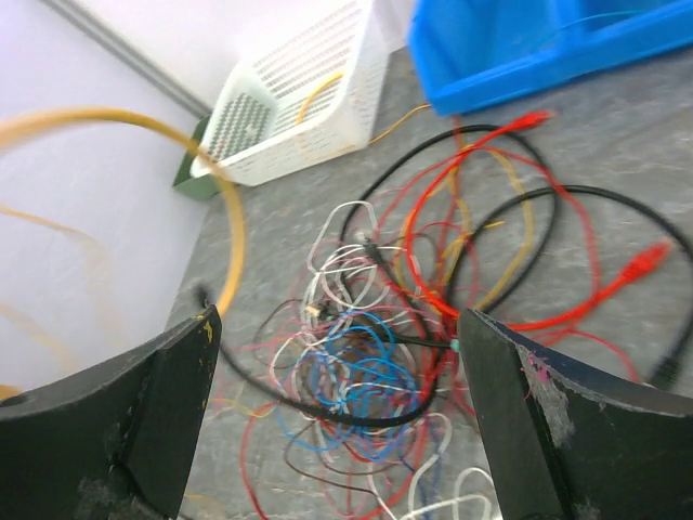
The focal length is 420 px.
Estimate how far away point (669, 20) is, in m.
0.338
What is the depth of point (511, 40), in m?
0.509
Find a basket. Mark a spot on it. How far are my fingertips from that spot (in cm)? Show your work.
Where the fingertips would meet: at (339, 320), depth ≈ 14.9 cm
Basket: at (295, 107), depth ≈ 79.1 cm
Forward = object depth - fingertip depth = 79.1 - 14.9 = 64.2 cm
Right of the fingertips ≈ -9.1 cm
Down from the fingertips ≈ -30.8 cm
Distance = √(forward² + right² + down²) = √(64.2² + (-9.1)² + (-30.8)²) = 71.8 cm
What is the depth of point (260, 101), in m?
0.818
